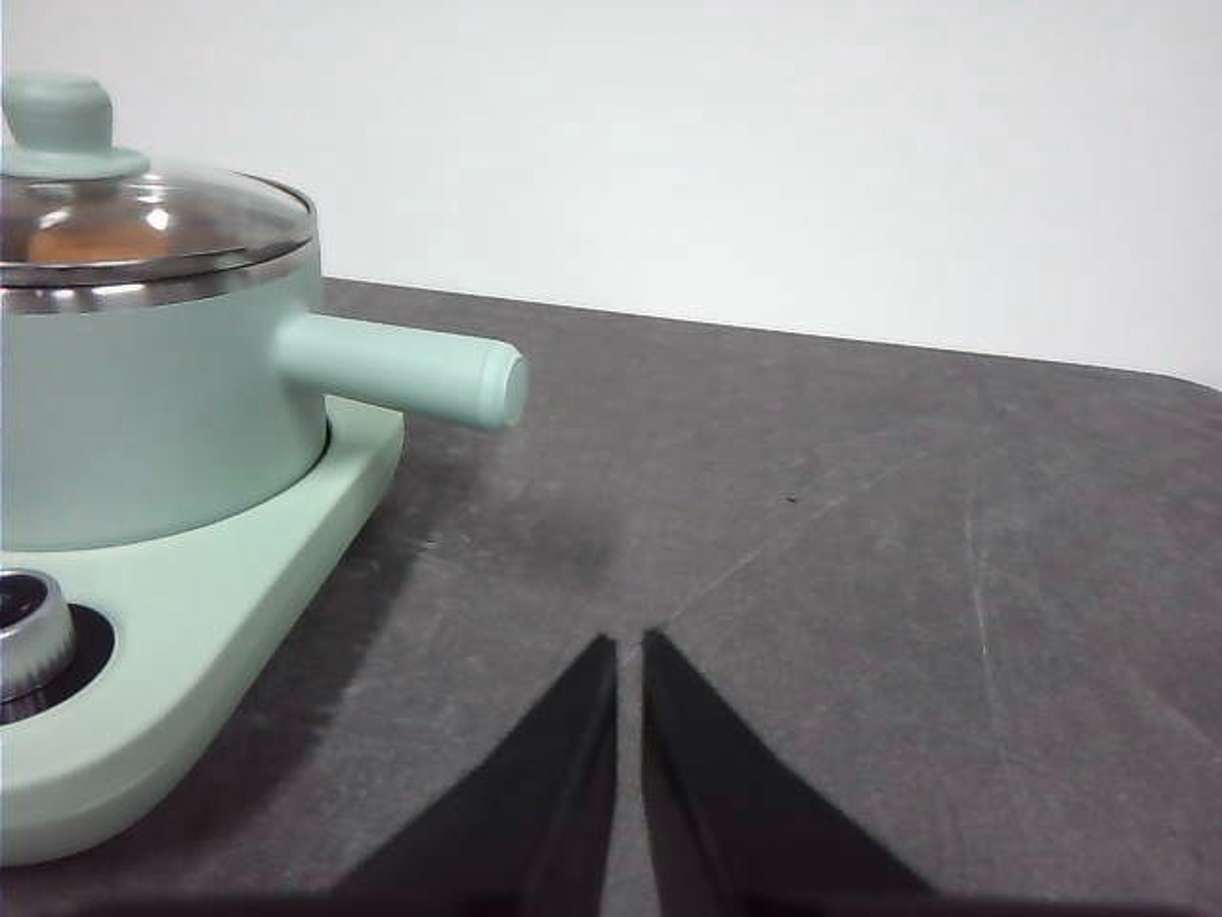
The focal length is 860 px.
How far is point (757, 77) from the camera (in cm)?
65.4
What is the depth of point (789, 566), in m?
0.413
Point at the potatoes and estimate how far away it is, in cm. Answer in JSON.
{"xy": [88, 245], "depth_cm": 25.6}
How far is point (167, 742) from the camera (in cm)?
22.7
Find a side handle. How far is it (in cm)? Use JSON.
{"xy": [413, 371], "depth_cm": 29.2}
